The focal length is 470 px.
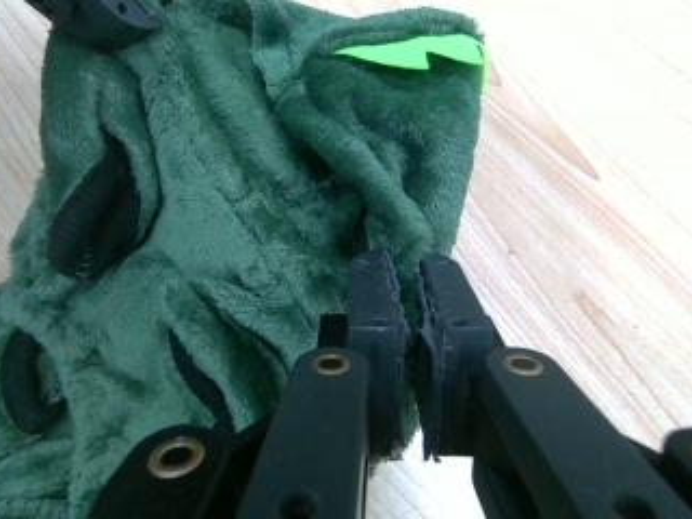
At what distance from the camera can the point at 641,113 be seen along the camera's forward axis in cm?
24.3

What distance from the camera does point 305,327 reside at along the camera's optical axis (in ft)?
0.368

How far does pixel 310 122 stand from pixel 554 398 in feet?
0.263

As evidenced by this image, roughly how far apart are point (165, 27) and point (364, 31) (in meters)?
0.052

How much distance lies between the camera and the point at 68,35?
0.115 metres

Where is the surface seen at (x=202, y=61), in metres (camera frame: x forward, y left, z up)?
(0.121, 0.037, 0.051)

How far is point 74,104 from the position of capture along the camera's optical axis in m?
0.116

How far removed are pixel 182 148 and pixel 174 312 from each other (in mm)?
42

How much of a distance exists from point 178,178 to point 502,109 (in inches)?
7.14

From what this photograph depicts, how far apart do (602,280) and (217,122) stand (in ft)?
0.603

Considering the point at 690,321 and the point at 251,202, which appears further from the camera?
the point at 690,321

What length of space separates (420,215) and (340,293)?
26mm

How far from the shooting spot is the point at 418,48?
110 millimetres

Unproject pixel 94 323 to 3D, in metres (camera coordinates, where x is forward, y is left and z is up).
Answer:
(0.149, 0.079, -0.020)

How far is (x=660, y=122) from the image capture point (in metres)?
0.242

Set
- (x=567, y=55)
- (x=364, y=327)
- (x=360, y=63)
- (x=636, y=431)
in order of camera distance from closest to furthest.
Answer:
1. (x=364, y=327)
2. (x=360, y=63)
3. (x=636, y=431)
4. (x=567, y=55)

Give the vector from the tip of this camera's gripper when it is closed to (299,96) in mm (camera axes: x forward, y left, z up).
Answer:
(5, 24, 49)

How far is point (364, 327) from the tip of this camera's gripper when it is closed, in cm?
3.7

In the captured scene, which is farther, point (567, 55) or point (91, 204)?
point (567, 55)

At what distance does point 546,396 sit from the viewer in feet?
0.203

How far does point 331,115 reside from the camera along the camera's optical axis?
0.366 ft

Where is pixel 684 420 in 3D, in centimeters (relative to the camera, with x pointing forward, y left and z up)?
(19.5, -14.5, -6.9)

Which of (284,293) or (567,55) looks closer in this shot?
(284,293)

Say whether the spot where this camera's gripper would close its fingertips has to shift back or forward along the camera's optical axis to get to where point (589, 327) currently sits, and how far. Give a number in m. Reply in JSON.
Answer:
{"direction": "forward", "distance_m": 0.095}

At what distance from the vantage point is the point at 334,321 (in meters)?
0.089

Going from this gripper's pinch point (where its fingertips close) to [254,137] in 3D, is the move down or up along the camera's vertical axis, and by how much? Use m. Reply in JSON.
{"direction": "up", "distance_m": 0.039}

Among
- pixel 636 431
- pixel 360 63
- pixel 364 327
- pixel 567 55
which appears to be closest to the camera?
pixel 364 327
